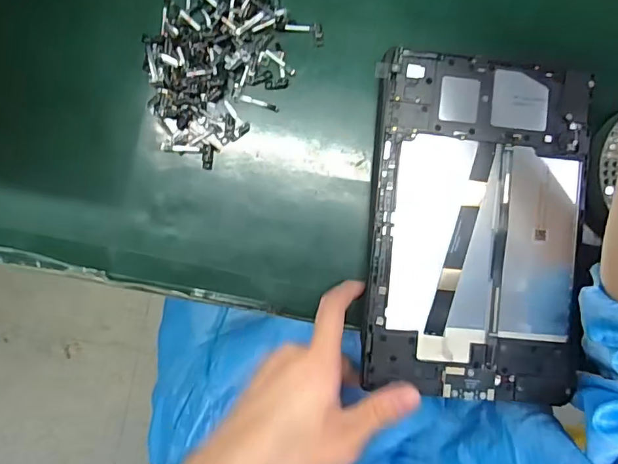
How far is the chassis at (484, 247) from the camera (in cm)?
34.4
